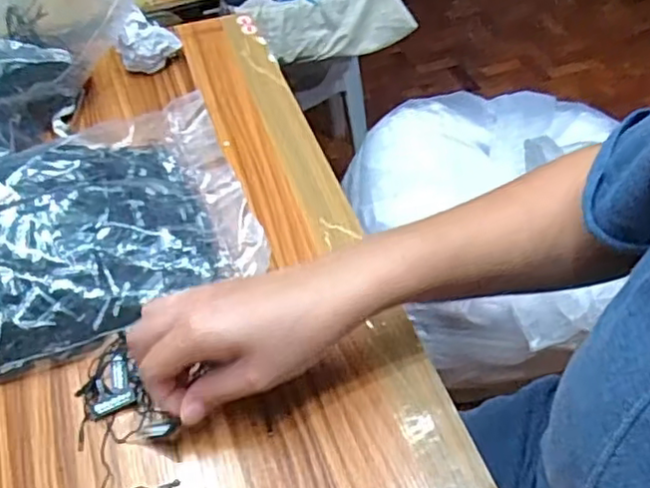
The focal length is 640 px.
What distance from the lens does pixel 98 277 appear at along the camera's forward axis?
1.329 feet

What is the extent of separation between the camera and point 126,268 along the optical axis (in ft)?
1.359

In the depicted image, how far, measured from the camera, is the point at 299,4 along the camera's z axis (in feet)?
3.424

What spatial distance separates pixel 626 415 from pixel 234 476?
216 mm

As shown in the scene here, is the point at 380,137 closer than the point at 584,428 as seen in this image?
No

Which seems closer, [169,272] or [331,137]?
[169,272]

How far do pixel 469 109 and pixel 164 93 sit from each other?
69.3 cm

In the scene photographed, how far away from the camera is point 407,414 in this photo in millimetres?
383

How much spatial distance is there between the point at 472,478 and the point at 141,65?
444 millimetres

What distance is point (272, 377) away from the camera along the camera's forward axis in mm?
331

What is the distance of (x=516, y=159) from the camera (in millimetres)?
1111

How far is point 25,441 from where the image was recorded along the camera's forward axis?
14.56 inches

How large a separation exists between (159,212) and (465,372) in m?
0.831

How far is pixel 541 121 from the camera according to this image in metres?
1.133

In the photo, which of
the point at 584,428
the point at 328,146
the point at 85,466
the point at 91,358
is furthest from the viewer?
the point at 328,146

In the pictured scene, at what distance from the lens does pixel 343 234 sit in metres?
0.474

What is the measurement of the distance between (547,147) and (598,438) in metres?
0.607

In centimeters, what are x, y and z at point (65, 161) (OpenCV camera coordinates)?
(-18.0, -5.7, 44.0)

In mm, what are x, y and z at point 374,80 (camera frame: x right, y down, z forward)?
(153, -513, 2029)

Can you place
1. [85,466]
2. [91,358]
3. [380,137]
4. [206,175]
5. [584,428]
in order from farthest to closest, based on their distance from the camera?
[380,137], [206,175], [91,358], [85,466], [584,428]

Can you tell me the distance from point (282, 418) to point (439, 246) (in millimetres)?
138

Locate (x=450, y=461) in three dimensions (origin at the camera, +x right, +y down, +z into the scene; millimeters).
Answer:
(71, 125, 367)
